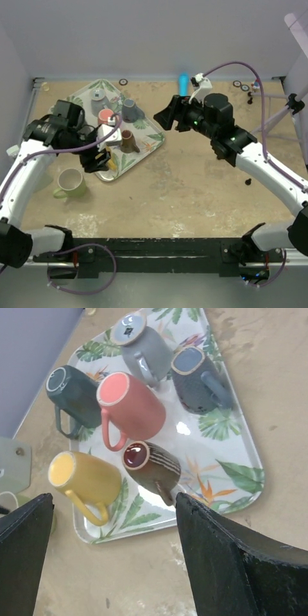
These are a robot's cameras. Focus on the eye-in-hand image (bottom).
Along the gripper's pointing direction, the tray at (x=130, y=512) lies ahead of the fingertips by 16.9 cm.
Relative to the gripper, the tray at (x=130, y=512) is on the right.
